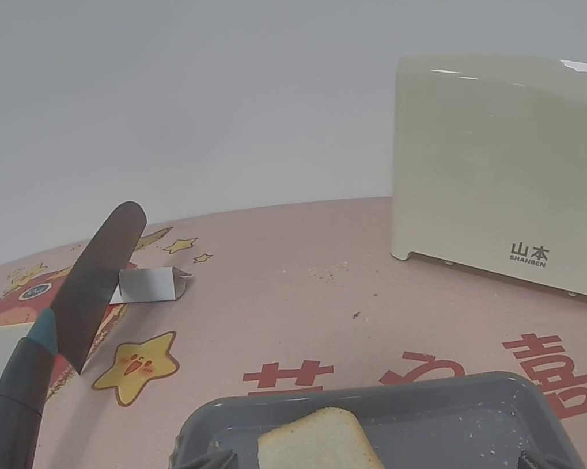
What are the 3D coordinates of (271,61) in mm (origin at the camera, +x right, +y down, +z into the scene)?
(-41, -246, 423)

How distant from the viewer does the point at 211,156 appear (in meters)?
0.462

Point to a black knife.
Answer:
(57,330)

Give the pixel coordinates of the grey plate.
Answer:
(485, 422)

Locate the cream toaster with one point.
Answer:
[548, 179]

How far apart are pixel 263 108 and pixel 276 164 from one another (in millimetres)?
82

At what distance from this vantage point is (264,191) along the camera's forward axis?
461 millimetres

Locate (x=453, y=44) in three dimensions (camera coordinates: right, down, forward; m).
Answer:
(0.203, -0.286, 0.368)

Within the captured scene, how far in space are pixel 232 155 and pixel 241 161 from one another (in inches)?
0.65

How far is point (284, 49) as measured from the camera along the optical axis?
41.7cm

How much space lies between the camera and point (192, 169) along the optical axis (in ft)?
1.543

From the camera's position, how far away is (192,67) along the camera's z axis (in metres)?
0.446

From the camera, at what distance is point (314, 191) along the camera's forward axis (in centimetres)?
44.8

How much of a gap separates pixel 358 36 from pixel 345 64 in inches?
1.78

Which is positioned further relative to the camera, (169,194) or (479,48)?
(169,194)

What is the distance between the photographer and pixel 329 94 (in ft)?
1.362

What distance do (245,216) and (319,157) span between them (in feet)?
0.481

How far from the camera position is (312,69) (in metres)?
0.414
